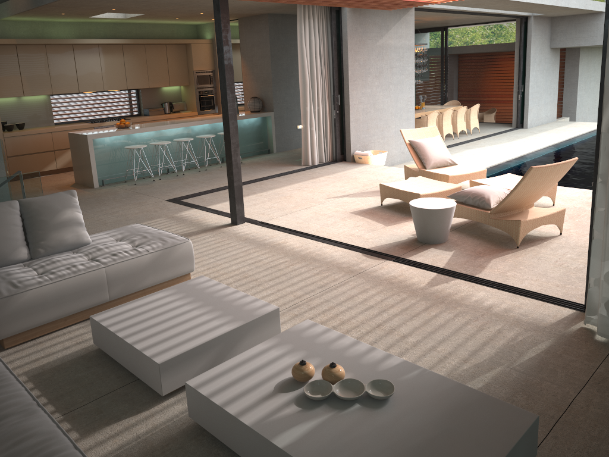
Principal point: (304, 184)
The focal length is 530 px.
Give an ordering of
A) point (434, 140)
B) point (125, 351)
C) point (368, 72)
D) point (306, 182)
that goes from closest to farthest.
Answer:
point (125, 351)
point (434, 140)
point (306, 182)
point (368, 72)

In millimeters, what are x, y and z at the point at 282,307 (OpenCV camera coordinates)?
(-172, 950, 4063)

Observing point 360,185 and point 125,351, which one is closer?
point 125,351

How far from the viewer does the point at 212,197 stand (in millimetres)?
7822

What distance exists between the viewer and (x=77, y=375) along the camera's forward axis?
326 cm

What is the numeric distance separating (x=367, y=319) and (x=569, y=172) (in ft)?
24.7

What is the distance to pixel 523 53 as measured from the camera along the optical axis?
1548 cm

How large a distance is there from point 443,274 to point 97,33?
958cm

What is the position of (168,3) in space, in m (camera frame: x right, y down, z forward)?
(-2.28, -3.01, 8.76)

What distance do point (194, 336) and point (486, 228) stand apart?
12.3 feet

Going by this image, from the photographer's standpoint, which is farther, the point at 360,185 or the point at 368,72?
the point at 368,72

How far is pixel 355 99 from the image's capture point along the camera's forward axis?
10005 mm

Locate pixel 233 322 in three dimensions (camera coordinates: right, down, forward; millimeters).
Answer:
(-449, 873, 3317)

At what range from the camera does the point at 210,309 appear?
3.52 m

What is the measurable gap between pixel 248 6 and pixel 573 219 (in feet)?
21.6

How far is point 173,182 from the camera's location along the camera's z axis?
8.94 meters

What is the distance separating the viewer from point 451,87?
71.8 feet

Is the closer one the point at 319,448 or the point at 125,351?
the point at 319,448

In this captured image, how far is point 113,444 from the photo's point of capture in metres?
2.64

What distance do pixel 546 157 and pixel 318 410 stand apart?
1039 cm

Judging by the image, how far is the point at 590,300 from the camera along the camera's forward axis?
3.50 m

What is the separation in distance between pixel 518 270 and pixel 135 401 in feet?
10.8

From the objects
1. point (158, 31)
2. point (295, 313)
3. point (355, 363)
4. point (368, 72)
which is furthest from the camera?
point (158, 31)
